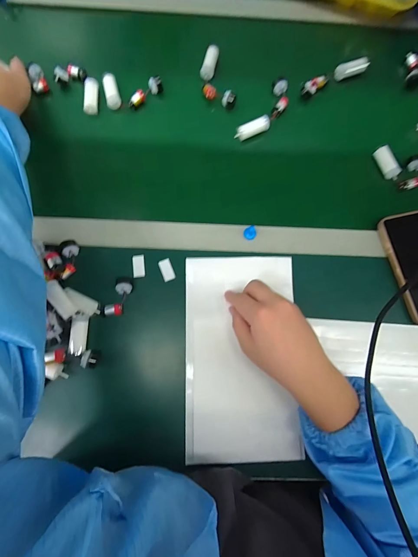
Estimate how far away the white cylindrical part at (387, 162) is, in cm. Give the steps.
Edges: (378, 147), (396, 179)
Physical span ≈ 5.7 cm
Span in pixels = sqrt((396 - 378)^2 + (179 - 147)^2) = 37 px
Focal length ≈ 270 px
Distance = focal length * physical span / span in pixels = 270 * 5.7 / 37 = 41.6 cm
